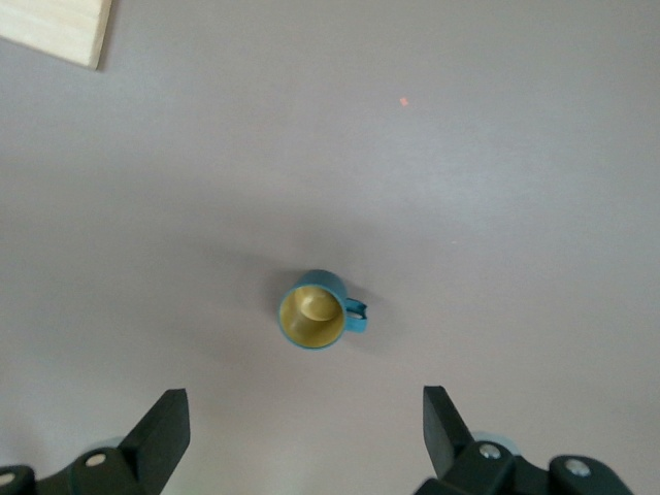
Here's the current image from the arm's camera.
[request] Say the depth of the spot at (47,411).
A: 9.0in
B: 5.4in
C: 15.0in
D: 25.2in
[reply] D
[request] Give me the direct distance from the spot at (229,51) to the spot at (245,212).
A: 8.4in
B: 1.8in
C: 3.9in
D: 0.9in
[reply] A
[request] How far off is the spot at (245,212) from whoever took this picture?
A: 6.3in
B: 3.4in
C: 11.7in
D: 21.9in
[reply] D
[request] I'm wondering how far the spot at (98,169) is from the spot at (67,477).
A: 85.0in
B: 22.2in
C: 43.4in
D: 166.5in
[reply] B
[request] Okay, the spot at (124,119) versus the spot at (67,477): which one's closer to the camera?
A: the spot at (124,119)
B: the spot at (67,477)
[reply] B
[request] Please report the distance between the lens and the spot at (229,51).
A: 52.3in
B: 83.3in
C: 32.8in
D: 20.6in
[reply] D
